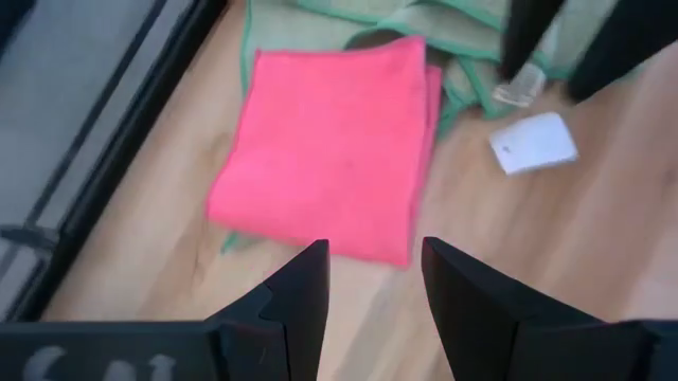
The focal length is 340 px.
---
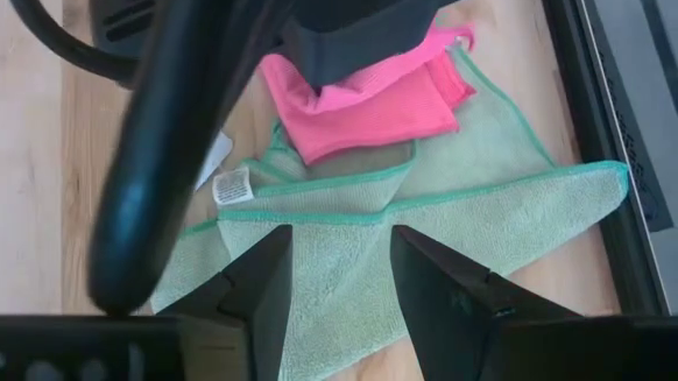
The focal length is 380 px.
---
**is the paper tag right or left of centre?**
left

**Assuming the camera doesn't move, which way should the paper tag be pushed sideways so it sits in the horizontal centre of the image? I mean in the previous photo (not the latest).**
left

